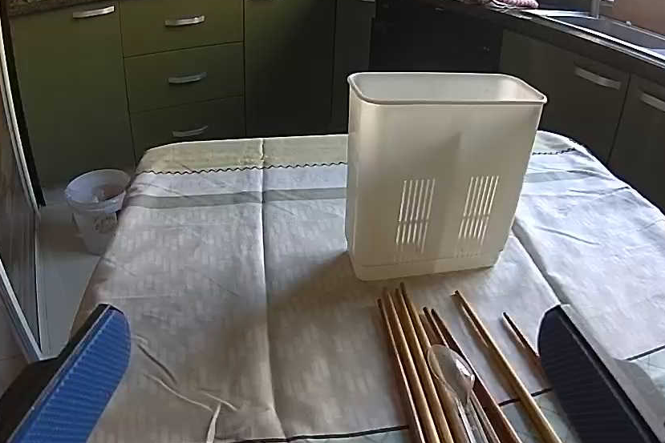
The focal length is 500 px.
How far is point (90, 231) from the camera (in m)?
1.489
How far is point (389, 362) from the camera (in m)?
0.330
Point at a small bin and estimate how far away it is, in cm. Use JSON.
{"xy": [440, 146], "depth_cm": 34.7}
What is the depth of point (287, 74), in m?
2.027
